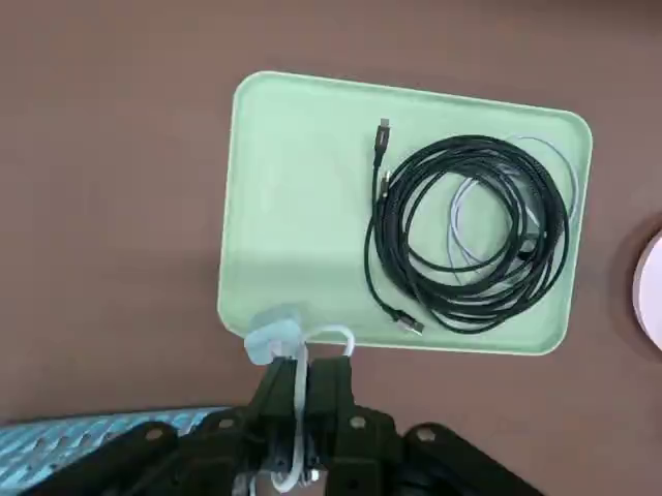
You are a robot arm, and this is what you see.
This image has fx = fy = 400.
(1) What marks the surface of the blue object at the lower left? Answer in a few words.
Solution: Rows of slanted slots
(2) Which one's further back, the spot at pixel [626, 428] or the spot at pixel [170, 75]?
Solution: The spot at pixel [626, 428], it's more distant.
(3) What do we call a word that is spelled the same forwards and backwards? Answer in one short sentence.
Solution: It is called a palindrome.
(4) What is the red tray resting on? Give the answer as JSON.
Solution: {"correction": "the tray is light green, not red", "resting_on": "a brown surface"}
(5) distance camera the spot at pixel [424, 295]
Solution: Estimated at 416 millimeters.
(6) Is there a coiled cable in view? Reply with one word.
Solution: Yes
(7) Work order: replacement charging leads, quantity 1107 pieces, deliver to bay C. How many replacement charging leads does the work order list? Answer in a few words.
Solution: 1107 pieces
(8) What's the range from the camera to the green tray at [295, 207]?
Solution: Looks like 408 millimeters.
